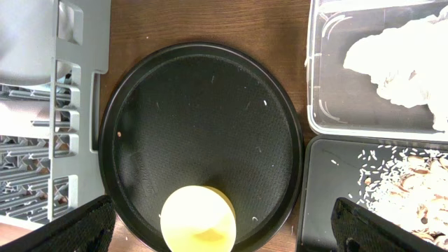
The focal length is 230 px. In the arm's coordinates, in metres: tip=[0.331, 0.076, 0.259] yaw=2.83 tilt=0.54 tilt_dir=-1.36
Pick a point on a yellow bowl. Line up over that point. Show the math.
Yellow bowl: pixel (198, 225)
Going straight down, the gripper lands at: (271, 153)
Offset right in the picture ≈ -0.121 m
Offset up in the picture ≈ -0.124 m
Picture right, in the arm's axes = (cos(yaw), sin(yaw)) = (cos(2.83), sin(2.83)) = (-0.952, 0.307)
Picture up, in the arm's axes = (-sin(yaw), cos(yaw)) = (-0.307, -0.952)
Move = offset right × picture right + offset up × picture up = -0.121 × (-0.952, 0.307) + (-0.124) × (-0.307, -0.952) = (0.153, 0.081) m
Target = tip + move = (0.331, 0.076) + (0.153, 0.081) = (0.484, 0.157) m
Length of the move = √(0.153² + 0.081²) = 0.173 m
Lined up before moving (within 0.02 m)? 0.173 ≥ 0.02, so no
